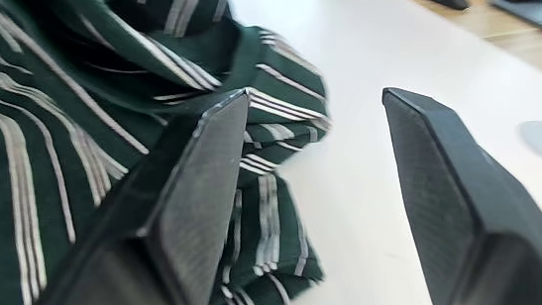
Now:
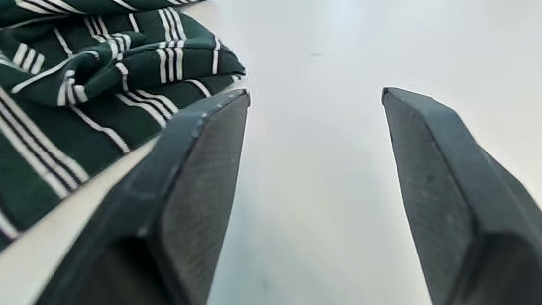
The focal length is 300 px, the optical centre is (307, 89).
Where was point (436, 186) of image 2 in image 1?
on the gripper
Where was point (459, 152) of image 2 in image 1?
on the gripper
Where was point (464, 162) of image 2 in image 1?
on the gripper
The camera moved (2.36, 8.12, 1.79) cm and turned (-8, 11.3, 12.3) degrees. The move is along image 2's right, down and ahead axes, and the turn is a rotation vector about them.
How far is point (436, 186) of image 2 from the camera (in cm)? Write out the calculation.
Same point in image 1: it moves with the camera, so can't triangulate
Depth by eye ≈ 6.5 cm
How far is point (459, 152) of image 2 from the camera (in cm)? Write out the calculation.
Same point in image 1: it moves with the camera, so can't triangulate
Depth by eye ≈ 6.3 cm
